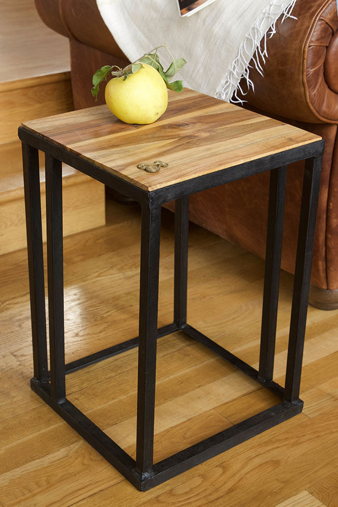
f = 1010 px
(1) Measure the straight-line distance from the metal table leg located at (148, 336) to the yellow apple located at (138, 96). Answer in m.
Solution: 0.34 meters
(2) I need the actual distance from the wooden tabletop located at (172, 139) to the leaf cluster located at (138, 66), not the on-screen one. Answer in m.
Solution: 0.11 meters
(3) What distance is the leaf cluster located at (138, 66) from the camera at? Answer in m.
Solution: 1.43 meters
